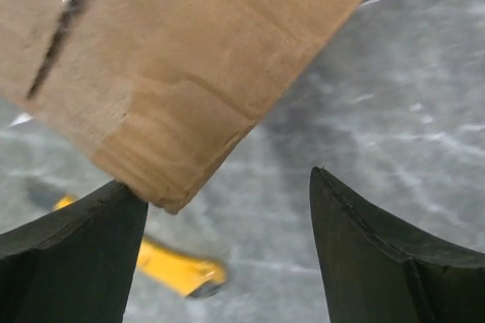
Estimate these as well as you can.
Operator: In what sideways direction, relative to this photo, does the yellow box cutter located at column 191, row 276 have to be moved to line up with the gripper?
Robot: Right.
Operator: With respect to the image's vertical axis, is the yellow box cutter located at column 191, row 276 displaced down or up from the cardboard located at column 196, row 23?
Robot: Down.
Operator: With the yellow box cutter located at column 191, row 276 as the destination, does the cardboard located at column 196, row 23 travel closer to the camera or farther from the camera?
Robot: Farther.
